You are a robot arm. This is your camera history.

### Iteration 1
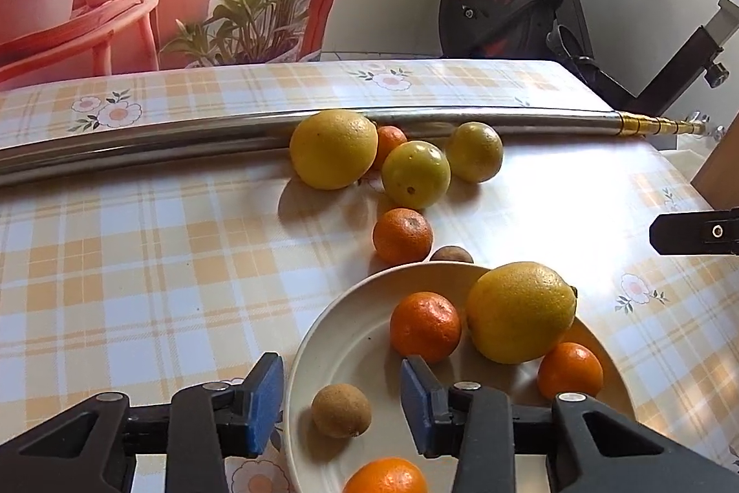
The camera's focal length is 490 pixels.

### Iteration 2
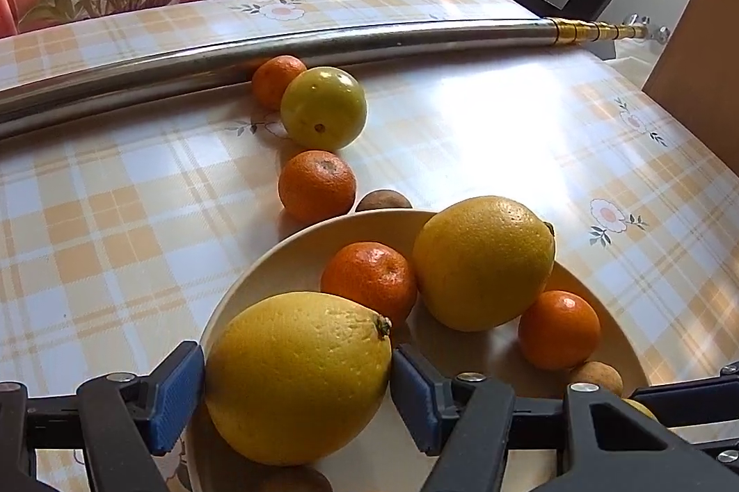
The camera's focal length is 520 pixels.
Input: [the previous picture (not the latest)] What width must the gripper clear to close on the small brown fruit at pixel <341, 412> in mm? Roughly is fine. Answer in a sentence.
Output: That'd be about 29 mm.
